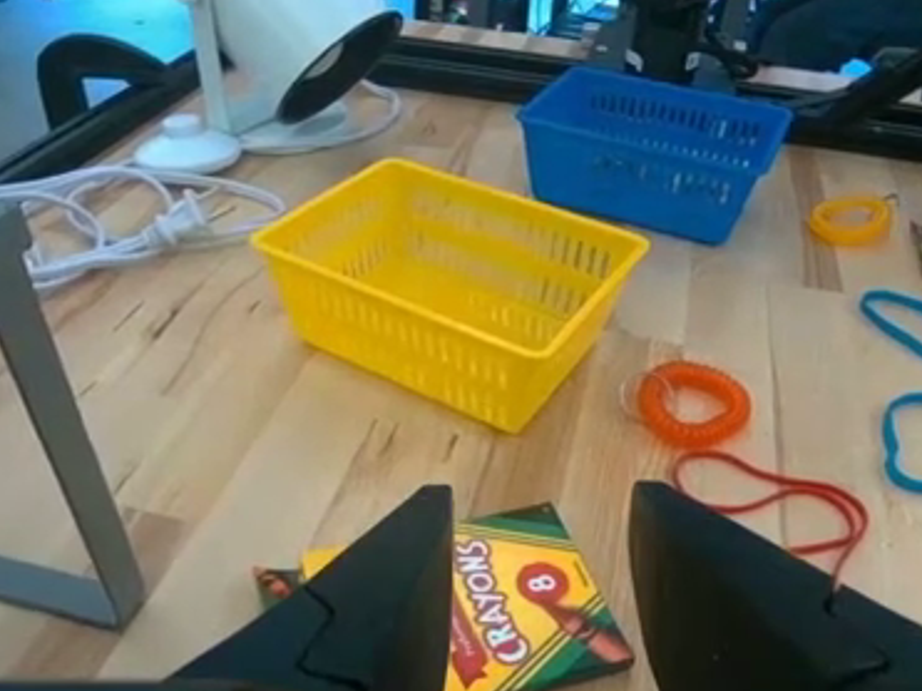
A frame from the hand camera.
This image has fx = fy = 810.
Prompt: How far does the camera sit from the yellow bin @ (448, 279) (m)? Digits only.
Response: 0.438

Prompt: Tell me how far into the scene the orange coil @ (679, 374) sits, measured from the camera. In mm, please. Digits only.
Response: 387

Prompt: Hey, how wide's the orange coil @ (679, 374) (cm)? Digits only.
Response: 5.1

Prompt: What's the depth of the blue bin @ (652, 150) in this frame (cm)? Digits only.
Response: 46.6

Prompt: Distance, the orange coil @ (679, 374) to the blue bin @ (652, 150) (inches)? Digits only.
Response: 6.0

